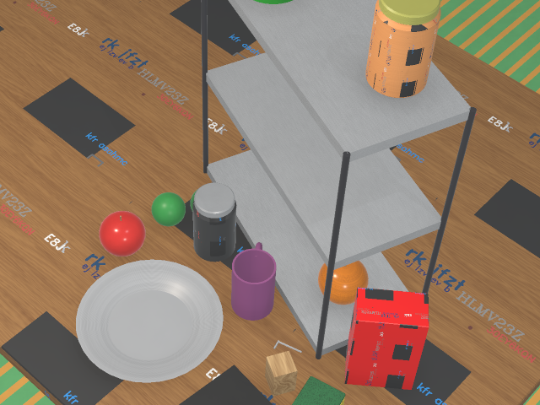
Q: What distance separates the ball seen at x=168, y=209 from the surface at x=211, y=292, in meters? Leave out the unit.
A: 0.16
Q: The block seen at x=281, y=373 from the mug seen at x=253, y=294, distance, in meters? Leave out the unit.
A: 0.13
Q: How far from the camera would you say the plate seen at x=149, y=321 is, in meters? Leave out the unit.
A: 1.66
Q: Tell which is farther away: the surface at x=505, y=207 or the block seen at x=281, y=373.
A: surface at x=505, y=207
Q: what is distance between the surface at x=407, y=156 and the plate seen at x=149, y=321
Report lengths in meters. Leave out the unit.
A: 0.57
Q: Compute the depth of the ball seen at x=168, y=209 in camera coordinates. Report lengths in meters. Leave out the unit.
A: 1.74
